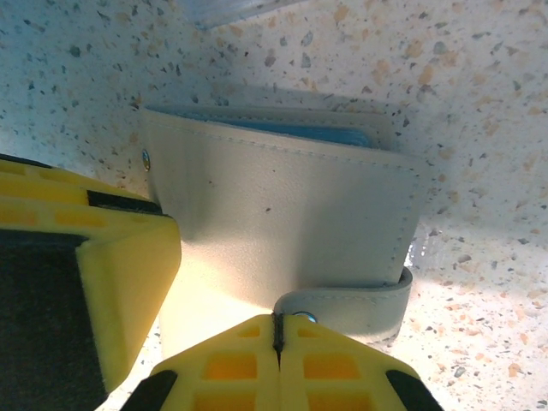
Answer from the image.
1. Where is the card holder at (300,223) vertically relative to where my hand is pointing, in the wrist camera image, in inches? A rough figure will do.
You need 1 in up.
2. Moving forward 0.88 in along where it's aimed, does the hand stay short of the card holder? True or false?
False
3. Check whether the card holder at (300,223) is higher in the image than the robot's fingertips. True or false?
True.
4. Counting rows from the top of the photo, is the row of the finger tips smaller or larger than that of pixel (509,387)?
The row number is smaller for the finger tips.
